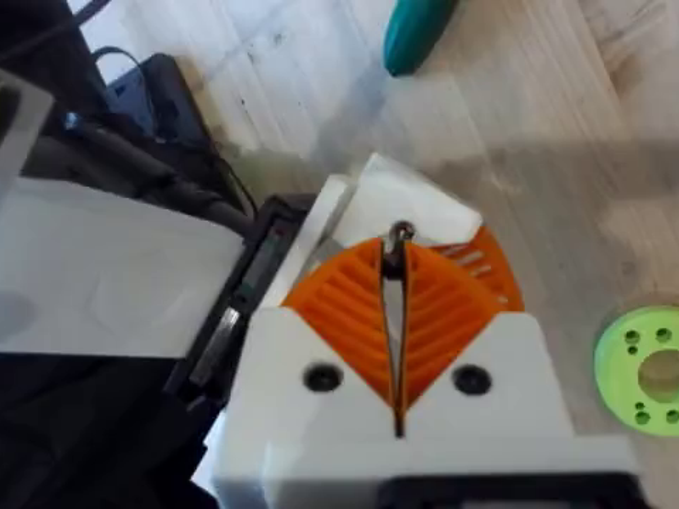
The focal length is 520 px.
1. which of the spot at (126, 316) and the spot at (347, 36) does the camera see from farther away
The spot at (347, 36)
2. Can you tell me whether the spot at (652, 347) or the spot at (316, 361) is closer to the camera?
The spot at (316, 361)
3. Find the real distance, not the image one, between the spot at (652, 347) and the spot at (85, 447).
108 centimetres
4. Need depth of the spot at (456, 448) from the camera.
10 centimetres
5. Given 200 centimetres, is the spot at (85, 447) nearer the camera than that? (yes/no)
Yes
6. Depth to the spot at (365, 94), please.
39 centimetres
